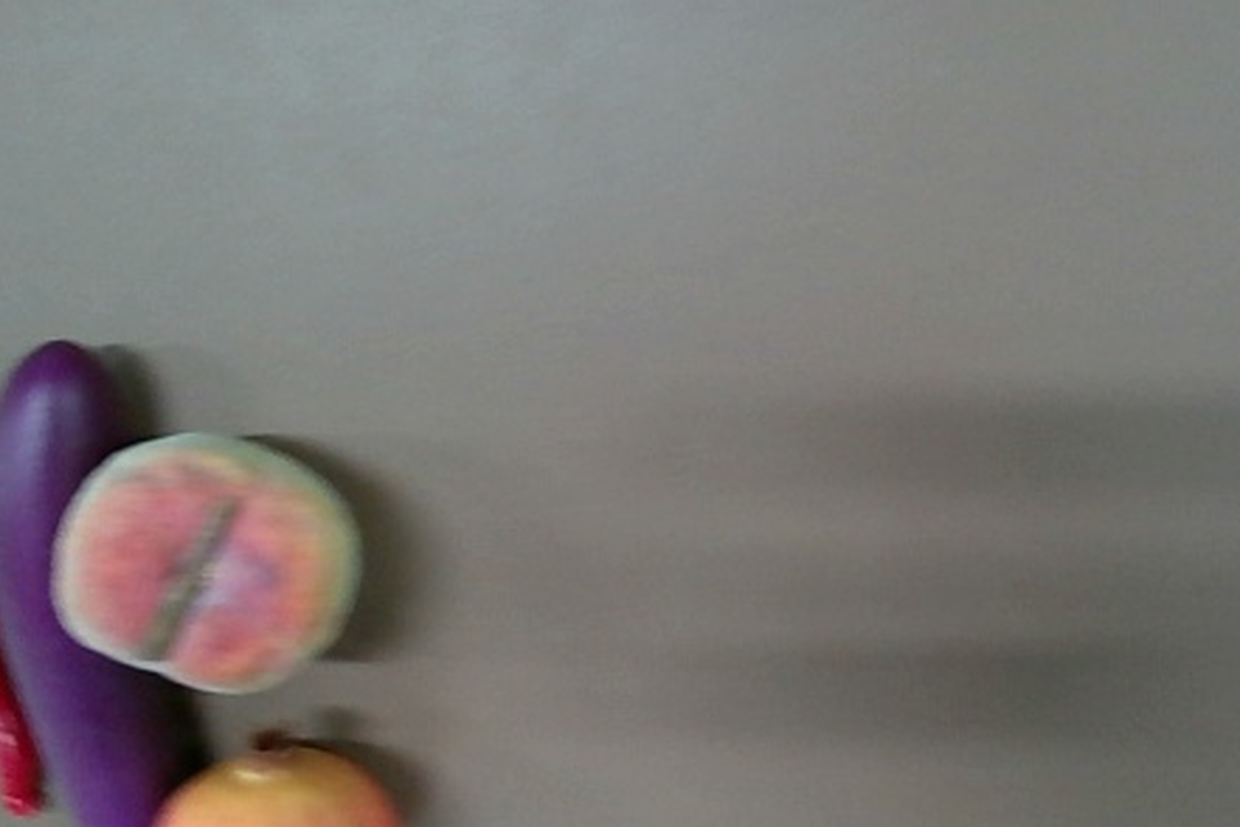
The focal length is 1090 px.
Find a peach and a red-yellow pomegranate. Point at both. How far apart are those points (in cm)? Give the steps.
Peach: at (209, 552), depth ≈ 30.3 cm
Red-yellow pomegranate: at (282, 825), depth ≈ 33.6 cm
Gap across the image ≈ 8.5 cm
Depth gap = 33.6 - 30.3 = 3.3 cm
Distance = √(gap across the image² + depth gap²) = √(8.5² + 3.3²) = 9.1 cm
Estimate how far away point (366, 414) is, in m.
0.35
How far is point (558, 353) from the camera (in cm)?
34.5
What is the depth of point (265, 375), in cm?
35.2
